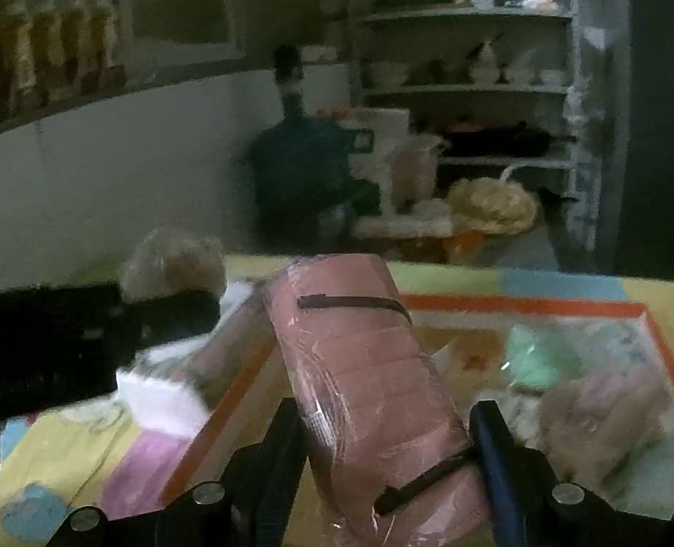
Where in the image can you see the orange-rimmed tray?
[670,368]

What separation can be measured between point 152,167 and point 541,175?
1.779m

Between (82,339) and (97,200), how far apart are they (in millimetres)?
670

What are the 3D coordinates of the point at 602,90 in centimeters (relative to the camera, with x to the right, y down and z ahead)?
(125.0, -91.9, 168.8)

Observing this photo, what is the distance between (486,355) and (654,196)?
1.718m

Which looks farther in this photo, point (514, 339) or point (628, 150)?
point (628, 150)

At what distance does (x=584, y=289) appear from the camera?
0.384 metres

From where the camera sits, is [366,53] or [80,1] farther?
[366,53]

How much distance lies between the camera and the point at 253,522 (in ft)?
0.227

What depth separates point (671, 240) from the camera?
151.7 centimetres

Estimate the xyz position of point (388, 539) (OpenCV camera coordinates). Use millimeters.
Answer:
(10, 60, 84)

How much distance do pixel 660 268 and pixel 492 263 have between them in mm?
1196

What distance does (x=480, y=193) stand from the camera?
4.023 feet

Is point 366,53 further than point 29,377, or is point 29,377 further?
point 366,53

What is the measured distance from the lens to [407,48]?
1.932 meters

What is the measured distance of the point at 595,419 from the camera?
0.595 feet

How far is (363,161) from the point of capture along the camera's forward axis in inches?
54.12

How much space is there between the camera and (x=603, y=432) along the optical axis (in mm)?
170
